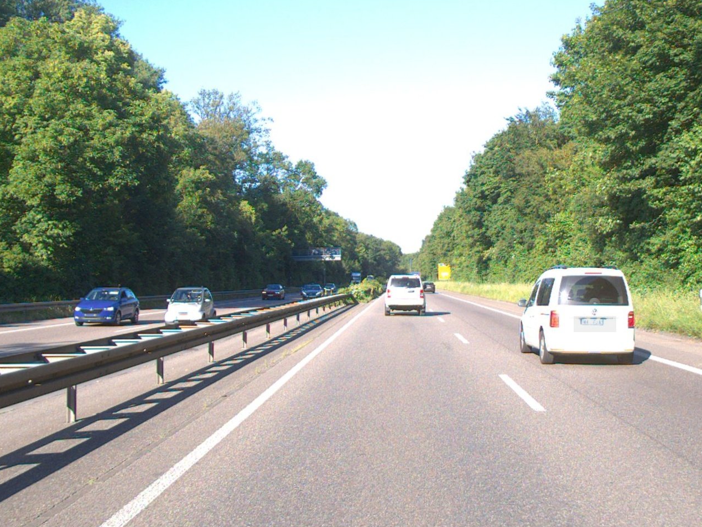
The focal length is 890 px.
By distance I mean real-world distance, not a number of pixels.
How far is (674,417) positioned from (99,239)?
1896 inches

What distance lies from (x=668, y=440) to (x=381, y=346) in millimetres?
12773

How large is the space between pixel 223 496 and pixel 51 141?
43.7 m

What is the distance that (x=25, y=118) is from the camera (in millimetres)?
50712

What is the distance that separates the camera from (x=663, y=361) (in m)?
17.4

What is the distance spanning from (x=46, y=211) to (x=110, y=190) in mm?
4095

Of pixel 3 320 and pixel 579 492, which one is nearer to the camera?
pixel 579 492

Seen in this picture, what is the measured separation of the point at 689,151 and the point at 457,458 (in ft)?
83.4

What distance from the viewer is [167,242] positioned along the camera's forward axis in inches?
2591

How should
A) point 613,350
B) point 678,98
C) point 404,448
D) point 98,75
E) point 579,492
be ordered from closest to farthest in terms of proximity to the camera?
point 579,492
point 404,448
point 613,350
point 678,98
point 98,75

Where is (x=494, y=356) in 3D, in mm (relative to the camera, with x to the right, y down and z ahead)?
(3008, 1858, 18586)

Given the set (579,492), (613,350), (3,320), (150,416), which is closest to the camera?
(579,492)

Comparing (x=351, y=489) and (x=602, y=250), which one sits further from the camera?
(x=602, y=250)

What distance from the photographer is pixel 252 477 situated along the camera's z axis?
713cm

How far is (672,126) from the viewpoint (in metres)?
35.0

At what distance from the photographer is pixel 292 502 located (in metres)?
6.34

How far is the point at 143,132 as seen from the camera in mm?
53545

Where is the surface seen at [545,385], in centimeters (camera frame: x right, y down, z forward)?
(294, 176, 1332)

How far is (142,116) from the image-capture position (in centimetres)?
5251

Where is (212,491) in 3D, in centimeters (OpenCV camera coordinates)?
(-102, 160, 665)

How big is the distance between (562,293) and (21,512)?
11120 mm

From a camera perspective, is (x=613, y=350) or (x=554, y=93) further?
(x=554, y=93)

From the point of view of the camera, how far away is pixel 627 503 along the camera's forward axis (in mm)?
6151
